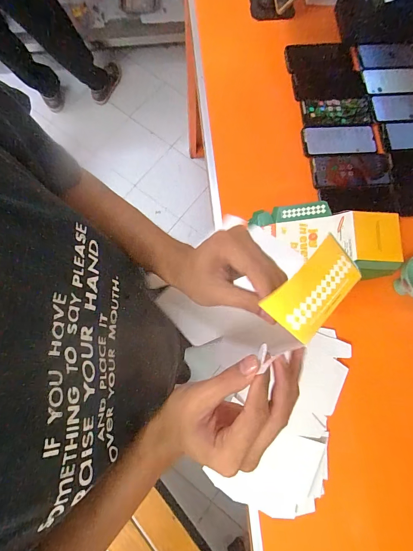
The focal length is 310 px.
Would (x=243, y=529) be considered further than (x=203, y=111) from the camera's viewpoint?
Yes

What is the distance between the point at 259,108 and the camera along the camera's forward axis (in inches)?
47.47

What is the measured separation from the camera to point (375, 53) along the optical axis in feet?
2.678

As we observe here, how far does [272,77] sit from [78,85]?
1.234m

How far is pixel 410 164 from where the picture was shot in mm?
695

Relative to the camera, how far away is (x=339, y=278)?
0.873 feet

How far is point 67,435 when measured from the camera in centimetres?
21.7

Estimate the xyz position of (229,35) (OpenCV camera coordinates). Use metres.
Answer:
(0.077, -0.797, 1.043)

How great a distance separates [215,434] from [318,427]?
40.6 centimetres

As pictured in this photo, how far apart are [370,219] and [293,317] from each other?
1.333 ft

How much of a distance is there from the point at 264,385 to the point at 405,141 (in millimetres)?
788

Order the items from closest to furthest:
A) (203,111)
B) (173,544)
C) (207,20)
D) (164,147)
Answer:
(203,111) → (173,544) → (207,20) → (164,147)

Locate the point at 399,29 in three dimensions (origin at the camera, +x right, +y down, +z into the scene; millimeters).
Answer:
(468, -598, 760)

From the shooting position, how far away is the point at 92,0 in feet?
6.311

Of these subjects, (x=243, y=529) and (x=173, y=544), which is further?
(x=243, y=529)

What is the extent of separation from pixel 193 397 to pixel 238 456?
0.170ft

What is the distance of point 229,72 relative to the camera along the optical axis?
114.5 centimetres

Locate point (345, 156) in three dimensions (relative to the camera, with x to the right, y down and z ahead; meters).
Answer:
(0.309, -0.263, 0.696)

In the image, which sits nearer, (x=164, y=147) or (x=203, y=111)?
(x=203, y=111)

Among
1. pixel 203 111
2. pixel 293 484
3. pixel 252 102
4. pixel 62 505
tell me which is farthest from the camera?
pixel 252 102

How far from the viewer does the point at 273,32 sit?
3.176ft

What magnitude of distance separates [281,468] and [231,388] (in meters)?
0.408

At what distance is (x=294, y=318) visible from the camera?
0.242 m
